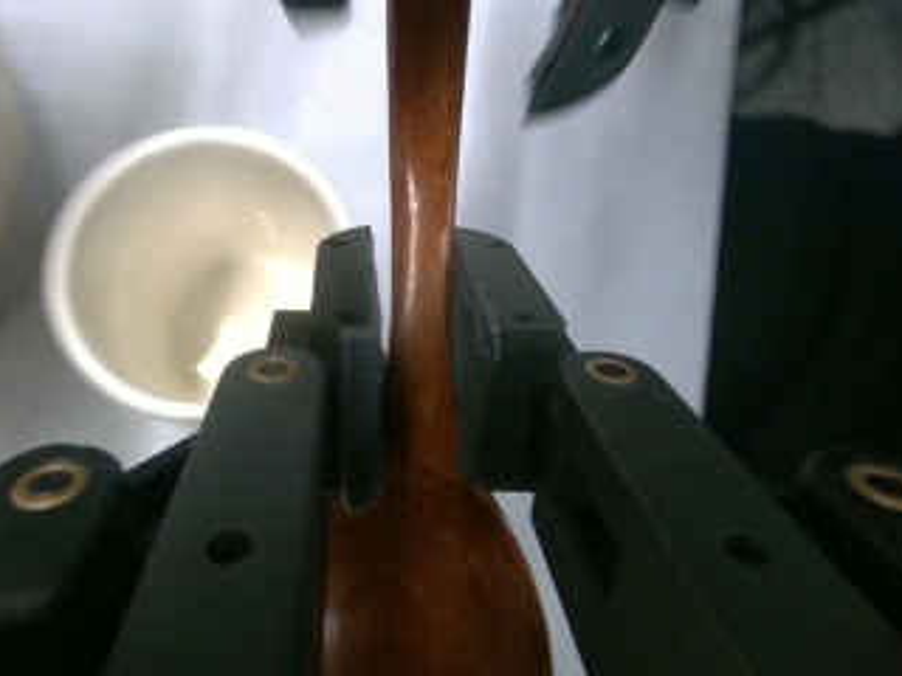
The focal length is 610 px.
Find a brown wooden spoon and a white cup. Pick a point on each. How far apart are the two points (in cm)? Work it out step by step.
Brown wooden spoon: at (424, 170), depth ≈ 9.8 cm
White cup: at (178, 268), depth ≈ 16.6 cm
Difference in the image plane ≈ 6.0 cm
Depth difference = 16.6 - 9.8 = 6.8 cm
Straight-line distance = √(difference in the image plane² + depth difference²) = √(6.0² + 6.8²) = 9.1 cm
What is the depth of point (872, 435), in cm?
27.4
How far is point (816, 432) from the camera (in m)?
0.282
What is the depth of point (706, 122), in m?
0.210
